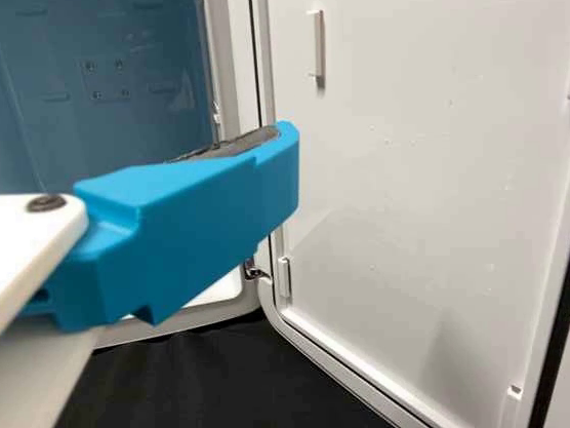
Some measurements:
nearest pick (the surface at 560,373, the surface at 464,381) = The surface at 560,373.
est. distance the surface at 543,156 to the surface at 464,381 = 13.0 centimeters.
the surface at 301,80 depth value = 27.7 centimeters.
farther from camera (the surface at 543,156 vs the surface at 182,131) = The surface at 182,131.
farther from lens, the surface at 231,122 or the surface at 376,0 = The surface at 231,122.
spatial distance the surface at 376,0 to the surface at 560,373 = 18.9 centimeters.
